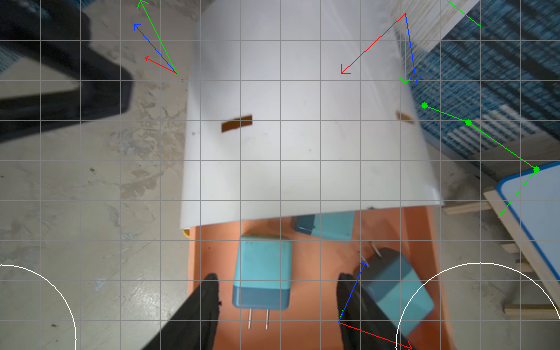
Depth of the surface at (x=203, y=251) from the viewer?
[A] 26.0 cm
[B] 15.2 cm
[B] 15.2 cm
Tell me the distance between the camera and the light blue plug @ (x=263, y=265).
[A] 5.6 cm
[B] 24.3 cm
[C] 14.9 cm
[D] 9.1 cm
[C] 14.9 cm
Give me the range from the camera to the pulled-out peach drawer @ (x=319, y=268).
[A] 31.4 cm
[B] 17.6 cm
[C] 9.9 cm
[B] 17.6 cm
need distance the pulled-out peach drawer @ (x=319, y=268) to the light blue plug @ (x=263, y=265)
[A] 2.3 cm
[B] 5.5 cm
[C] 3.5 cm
[B] 5.5 cm
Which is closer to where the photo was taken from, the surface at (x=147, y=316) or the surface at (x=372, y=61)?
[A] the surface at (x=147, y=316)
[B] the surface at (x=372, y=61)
[B] the surface at (x=372, y=61)
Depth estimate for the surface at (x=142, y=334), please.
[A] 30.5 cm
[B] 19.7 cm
[A] 30.5 cm
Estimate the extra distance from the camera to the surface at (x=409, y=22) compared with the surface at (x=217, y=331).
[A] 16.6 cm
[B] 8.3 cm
[A] 16.6 cm
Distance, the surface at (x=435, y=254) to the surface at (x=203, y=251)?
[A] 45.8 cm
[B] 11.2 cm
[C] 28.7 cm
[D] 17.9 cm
[D] 17.9 cm
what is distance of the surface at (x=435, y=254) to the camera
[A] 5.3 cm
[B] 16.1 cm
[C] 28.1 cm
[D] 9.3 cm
[B] 16.1 cm
